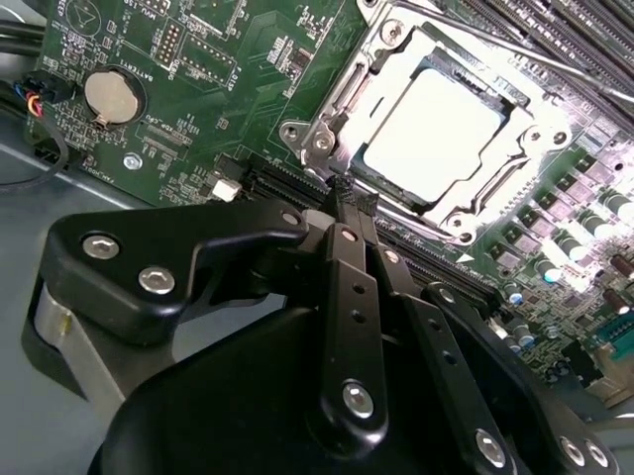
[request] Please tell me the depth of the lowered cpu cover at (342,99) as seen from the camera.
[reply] 5.8 in
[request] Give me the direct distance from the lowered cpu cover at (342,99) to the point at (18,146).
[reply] 5.3 in
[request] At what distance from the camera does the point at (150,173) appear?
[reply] 6.7 in
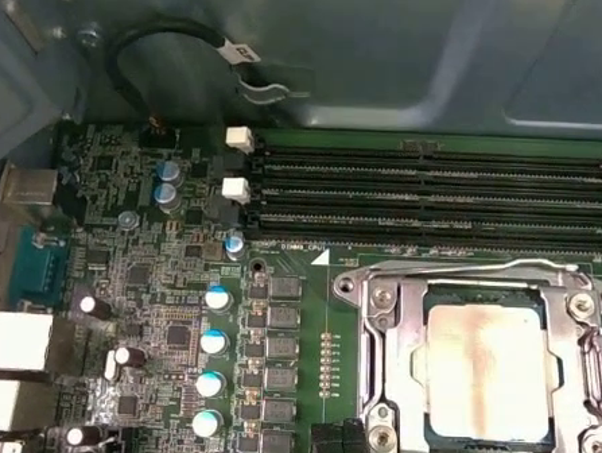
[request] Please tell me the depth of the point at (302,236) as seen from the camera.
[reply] 7.7 in
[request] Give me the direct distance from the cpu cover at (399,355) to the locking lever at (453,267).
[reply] 1.5 in
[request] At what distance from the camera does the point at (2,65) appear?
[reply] 5.4 in
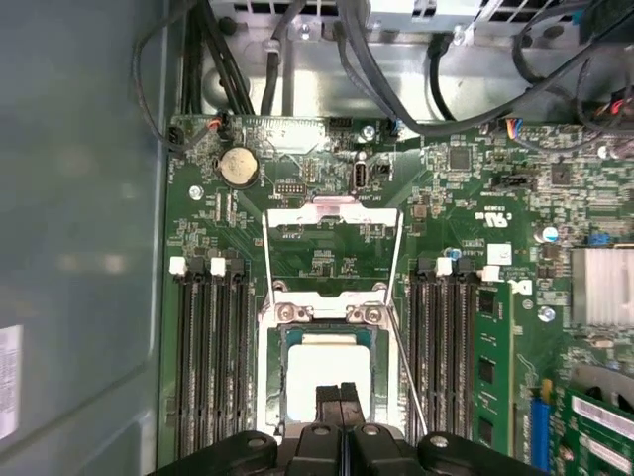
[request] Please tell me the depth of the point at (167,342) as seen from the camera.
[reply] 8.3 in
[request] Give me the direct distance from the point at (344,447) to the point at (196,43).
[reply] 9.1 in
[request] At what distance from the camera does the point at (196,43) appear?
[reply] 9.2 in
